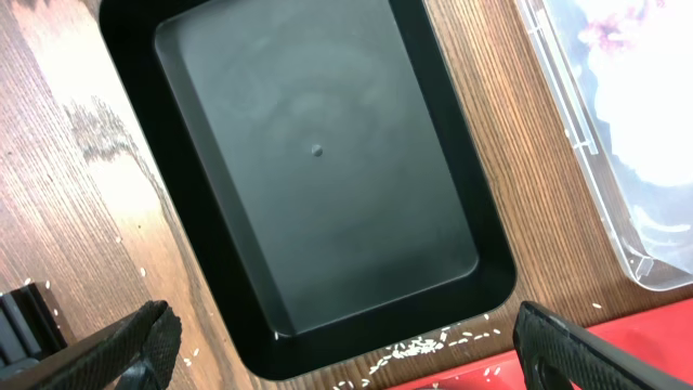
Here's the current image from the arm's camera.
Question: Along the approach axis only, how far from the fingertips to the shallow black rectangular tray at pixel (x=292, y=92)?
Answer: 18.8 cm.

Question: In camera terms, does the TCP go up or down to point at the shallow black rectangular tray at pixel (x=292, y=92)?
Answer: Up.

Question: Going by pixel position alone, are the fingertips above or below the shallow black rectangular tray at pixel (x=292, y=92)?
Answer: Below.

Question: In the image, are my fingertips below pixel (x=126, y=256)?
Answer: Yes.

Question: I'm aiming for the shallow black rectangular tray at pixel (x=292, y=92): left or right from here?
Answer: Left.

